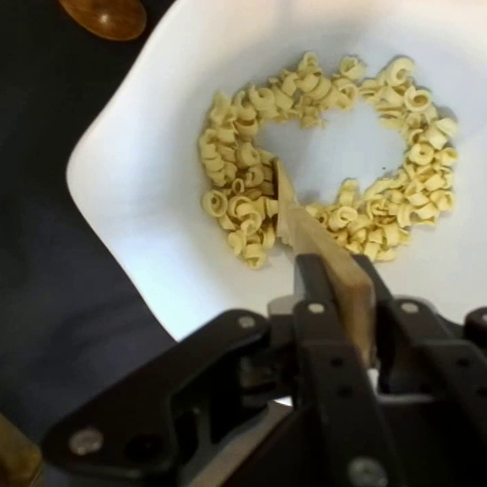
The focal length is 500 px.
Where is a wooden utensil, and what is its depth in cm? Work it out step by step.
Position in the image: (120, 22)
Edge pixels: (76, 20), (145, 20)
Size in pixels = 145 - 76 = 69 px
Real size ≈ 5.1 cm
Distance = focal length · real size / size in pixels = 500 · 5.1 / 69 = 37.0 cm
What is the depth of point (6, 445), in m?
1.482
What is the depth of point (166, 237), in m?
0.306
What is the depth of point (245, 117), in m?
0.351
